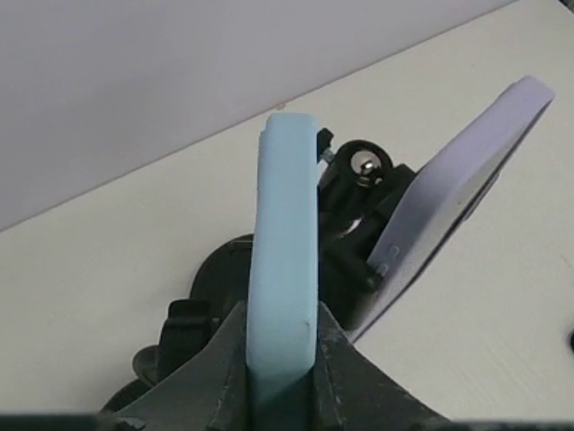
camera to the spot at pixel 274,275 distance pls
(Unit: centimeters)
11.0 cm
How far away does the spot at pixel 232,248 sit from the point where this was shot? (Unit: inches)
15.7 in
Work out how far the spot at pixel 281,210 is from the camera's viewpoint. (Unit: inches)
4.7 in
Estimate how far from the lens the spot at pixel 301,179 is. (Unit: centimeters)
12.7 cm
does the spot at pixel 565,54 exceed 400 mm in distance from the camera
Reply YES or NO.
YES
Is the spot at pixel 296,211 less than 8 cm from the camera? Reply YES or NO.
NO
